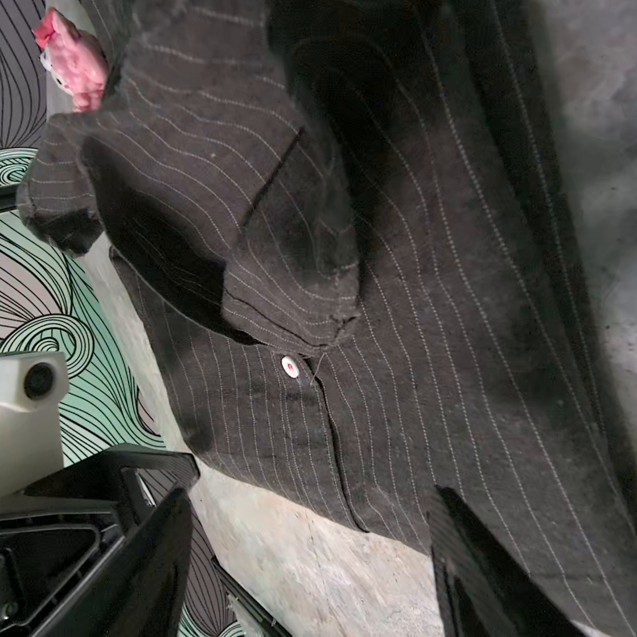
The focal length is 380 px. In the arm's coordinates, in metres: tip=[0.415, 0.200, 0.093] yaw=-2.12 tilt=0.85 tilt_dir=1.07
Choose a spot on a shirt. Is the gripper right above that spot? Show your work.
Shirt: at (381, 356)
Going straight down, the gripper lands at: (439, 386)
Gap right in the picture ≈ -0.022 m
Gap up in the picture ≈ 0.000 m
Picture right, in the arm's axes = (cos(yaw), sin(yaw)) = (cos(-2.12), sin(-2.12)) = (-0.522, -0.853)
Picture up, in the arm's axes = (-sin(yaw), cos(yaw)) = (0.853, -0.522)
Move = gap right * picture right + gap up * picture up = -0.022 * (-0.522, -0.853) + 0.000 * (0.853, -0.522) = (0.011, 0.019) m
New position = tip + move = (0.415, 0.200) + (0.011, 0.019) = (0.426, 0.219) m
Distance to move = sqrt(0.011^2 + 0.019^2) = 0.022 m
Lined up (within 0.02 m)? 0.022 >= 0.02, so no
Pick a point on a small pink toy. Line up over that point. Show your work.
Small pink toy: at (73, 61)
Going straight down, the gripper lands at: (439, 386)
Gap right in the picture ≈ -0.280 m
Gap up in the picture ≈ 0.093 m
Picture right, in the arm's axes = (cos(yaw), sin(yaw)) = (cos(-2.12), sin(-2.12)) = (-0.522, -0.853)
Picture up, in the arm's axes = (-sin(yaw), cos(yaw)) = (0.853, -0.522)
Move = gap right * picture right + gap up * picture up = -0.280 * (-0.522, -0.853) + 0.093 * (0.853, -0.522) = (0.225, 0.190) m
New position = tip + move = (0.415, 0.200) + (0.225, 0.190) = (0.640, 0.390) m
Distance to move = sqrt(0.225^2 + 0.190^2) = 0.294 m
Already lined up (within 0.02 m)? 0.294 >= 0.02, so no
